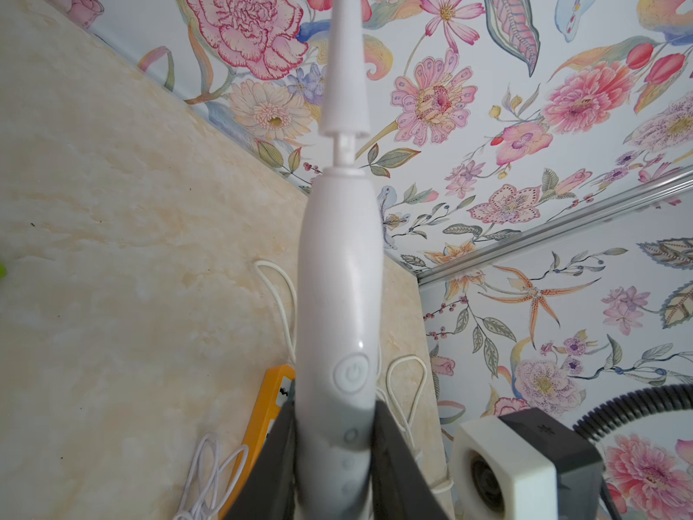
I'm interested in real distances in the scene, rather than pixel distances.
<question>Checking: how far is pixel x=101, y=464 from pixel x=382, y=449? Roughly is fine.</question>
<answer>310 millimeters.</answer>
<question>the depth at pixel x=382, y=449? Roughly is fine.</question>
<answer>67 millimeters.</answer>
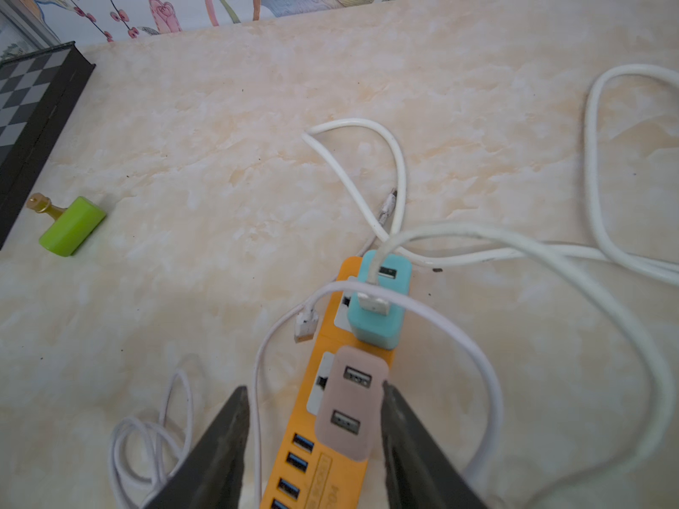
<question>Checking: how far is pixel x=526, y=322 from pixel x=362, y=40? Roughly is fine.</question>
<answer>329 millimeters.</answer>
<question>the depth at pixel x=639, y=175? Roughly is fine.</question>
<answer>231 millimeters.</answer>
